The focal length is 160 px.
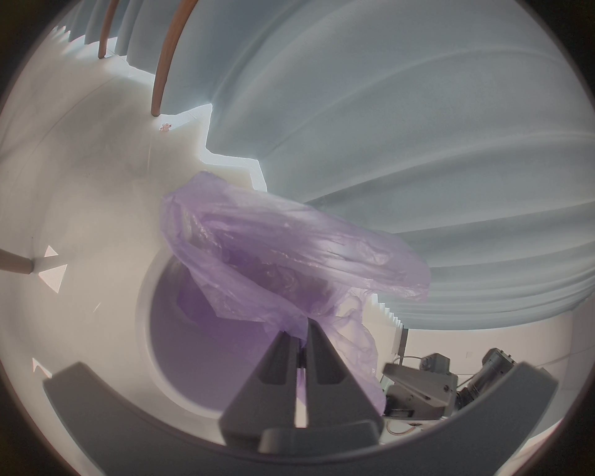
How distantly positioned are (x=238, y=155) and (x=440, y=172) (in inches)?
18.09

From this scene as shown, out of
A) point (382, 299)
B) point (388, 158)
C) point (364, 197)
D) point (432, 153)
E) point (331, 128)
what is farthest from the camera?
point (382, 299)

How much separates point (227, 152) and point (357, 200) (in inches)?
13.15

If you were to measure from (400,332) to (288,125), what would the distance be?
2334 mm

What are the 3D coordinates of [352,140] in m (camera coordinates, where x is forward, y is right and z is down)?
(0.237, 0.093, -0.166)

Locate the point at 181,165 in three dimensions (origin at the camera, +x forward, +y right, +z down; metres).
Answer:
(0.299, -0.266, -0.167)

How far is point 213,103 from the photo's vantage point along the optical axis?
12.22 inches

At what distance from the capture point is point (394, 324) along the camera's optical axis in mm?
1432

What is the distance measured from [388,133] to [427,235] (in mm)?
321

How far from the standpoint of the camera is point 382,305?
1072mm

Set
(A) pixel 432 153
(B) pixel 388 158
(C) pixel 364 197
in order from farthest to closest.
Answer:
(C) pixel 364 197
(B) pixel 388 158
(A) pixel 432 153

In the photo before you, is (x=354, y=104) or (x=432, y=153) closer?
(x=432, y=153)

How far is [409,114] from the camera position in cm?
15.9

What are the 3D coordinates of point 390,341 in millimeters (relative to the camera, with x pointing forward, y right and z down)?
(1315, 942, 1039)

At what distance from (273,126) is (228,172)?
0.181 metres

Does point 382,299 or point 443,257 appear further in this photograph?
point 382,299

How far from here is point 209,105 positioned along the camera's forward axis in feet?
1.042

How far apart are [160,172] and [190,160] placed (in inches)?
3.02

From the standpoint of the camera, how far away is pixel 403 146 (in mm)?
185

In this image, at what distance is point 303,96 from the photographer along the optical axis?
8.06 inches

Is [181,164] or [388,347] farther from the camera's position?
[388,347]

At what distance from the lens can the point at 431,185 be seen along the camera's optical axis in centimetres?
25.0

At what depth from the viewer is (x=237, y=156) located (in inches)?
14.88
